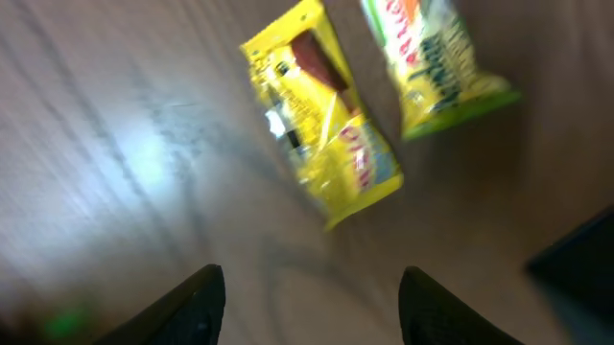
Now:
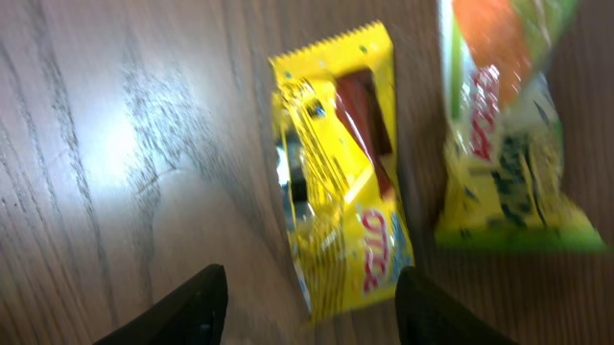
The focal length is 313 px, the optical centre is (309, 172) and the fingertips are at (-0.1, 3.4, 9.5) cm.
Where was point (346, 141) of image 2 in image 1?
[312, 84]
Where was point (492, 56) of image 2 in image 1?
out of view
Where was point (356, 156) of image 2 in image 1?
[322, 92]
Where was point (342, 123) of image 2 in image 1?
[304, 73]
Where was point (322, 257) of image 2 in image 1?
[324, 175]
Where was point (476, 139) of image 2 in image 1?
[406, 52]
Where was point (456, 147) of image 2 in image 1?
[394, 65]
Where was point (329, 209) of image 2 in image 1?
[317, 140]
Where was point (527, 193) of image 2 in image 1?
[453, 75]
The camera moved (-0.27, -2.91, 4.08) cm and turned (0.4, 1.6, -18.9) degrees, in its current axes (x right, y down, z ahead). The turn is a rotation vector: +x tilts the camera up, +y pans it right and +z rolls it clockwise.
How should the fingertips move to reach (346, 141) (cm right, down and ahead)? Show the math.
Match in image 1: (312, 84)
Lens distortion: small
With the camera's turn undone = (312, 84) rotated by (-0.4, -1.6, 18.9) degrees = (331, 91)
Disparity in y = 91 - 141 = -50 px
Pixels from centre = 91 - 172 = -81 px
Depth = (focal length * move down - pixels from centre * move ahead) / disparity = (313 * (-2.91) - (-81) * 4.08) / (-50) = (-910.83 - (-330.48)) / (-50) = -580.35 / (-50) = 11.6 cm
Right of the camera = (x - centre x) * depth / focal length = (346 - 309) * 11.6 / 313 = 1.4 cm
Down from the camera = (y - centre y) * depth / focal length = (141 - 172) * 11.6 / 313 = -1.1 cm
Offset = (right, down, depth) - fingertips = (1.4, -1.1, 11.6) - (-0.1, 3.4, 9.5) = (1.5, -4.5, 2.1) cm
Would closing now pinch that exact spot? no
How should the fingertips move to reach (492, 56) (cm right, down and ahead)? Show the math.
Match in image 1: out of view, so can't triangulate
Depth ~ 11.1 cm
Right of the camera = (x - centre x) * depth / focal length = (492 - 309) * 11.1 / 313 = 6.5 cm
Down from the camera = (y - centre y) * depth / focal length = (56 - 172) * 11.1 / 313 = -4.1 cm
Offset = (right, down, depth) - fingertips = (6.5, -4.1, 11.1) - (-0.1, 3.4, 9.5) = (6.6, -7.5, 1.6) cm
Would closing now pinch that exact spot? no
